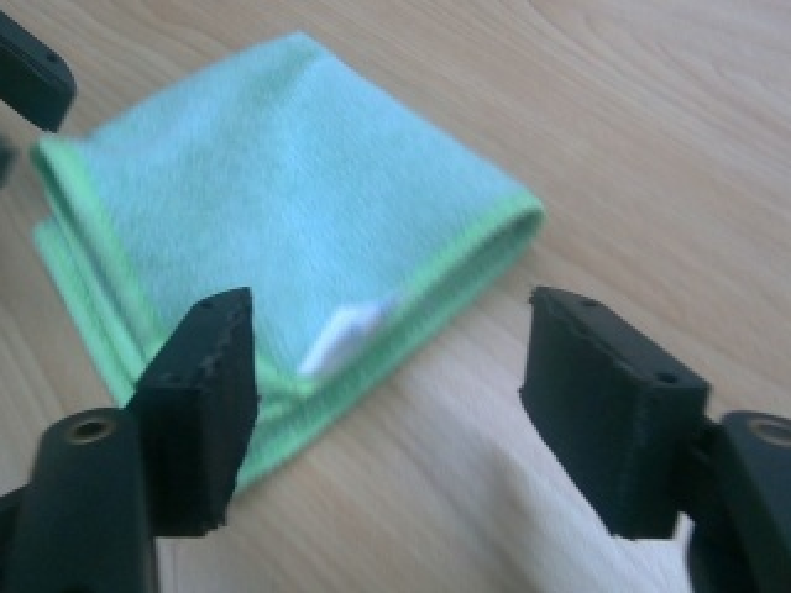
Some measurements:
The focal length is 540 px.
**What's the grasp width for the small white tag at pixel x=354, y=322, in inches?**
0.4

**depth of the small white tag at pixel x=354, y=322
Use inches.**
5.6

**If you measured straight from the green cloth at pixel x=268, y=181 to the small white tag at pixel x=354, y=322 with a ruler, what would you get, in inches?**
2.4

